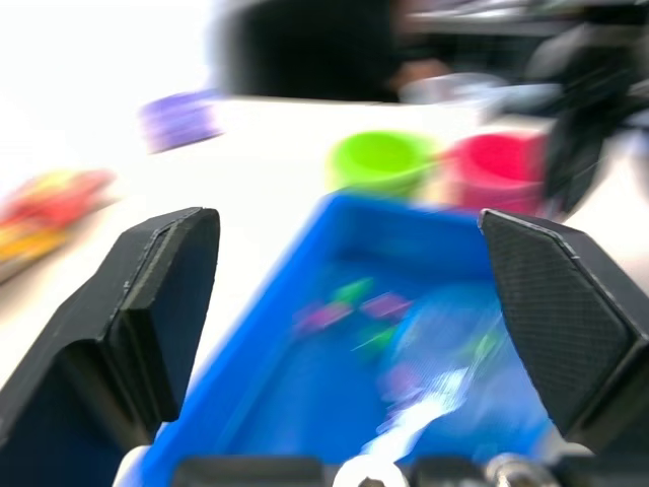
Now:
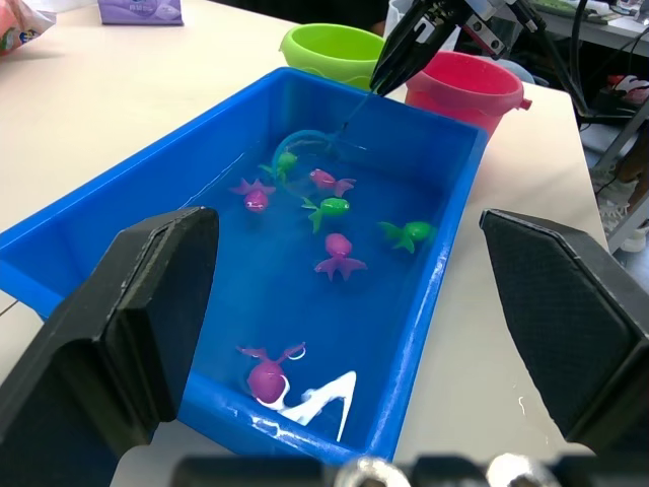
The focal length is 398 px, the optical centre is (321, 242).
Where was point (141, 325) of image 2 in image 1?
on the gripper
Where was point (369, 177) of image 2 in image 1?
[443, 281]
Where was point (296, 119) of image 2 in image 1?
[362, 235]
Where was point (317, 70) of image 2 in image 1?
[374, 188]
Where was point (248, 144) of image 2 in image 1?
[324, 273]
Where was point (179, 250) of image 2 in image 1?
on the gripper
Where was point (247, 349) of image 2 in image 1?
out of view
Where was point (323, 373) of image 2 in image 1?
out of view
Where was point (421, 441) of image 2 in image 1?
out of view
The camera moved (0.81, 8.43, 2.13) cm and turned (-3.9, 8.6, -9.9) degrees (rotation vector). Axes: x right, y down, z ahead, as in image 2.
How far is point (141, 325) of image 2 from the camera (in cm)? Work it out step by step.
In image 1: it moves with the camera, so can't triangulate
Estimated depth ≈ 5.9 cm
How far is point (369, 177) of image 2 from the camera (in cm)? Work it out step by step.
In image 1: (443, 281)
Lens distortion: small
With the camera's turn undone = (443, 281) rotated by (3.9, -8.6, 9.9) degrees = (374, 268)
Parallax in y = 268 - 177 = 91 px
Pixels from centre = 268 - 242 = 26 px
Depth = (focal length × move down - pixels from centre × move ahead) / parallax = (398 × 8.43 - 26 × 2.13) / 91 = (3355.14 - 55.38) / 91 = 3299.76 / 91 = 36.3 cm
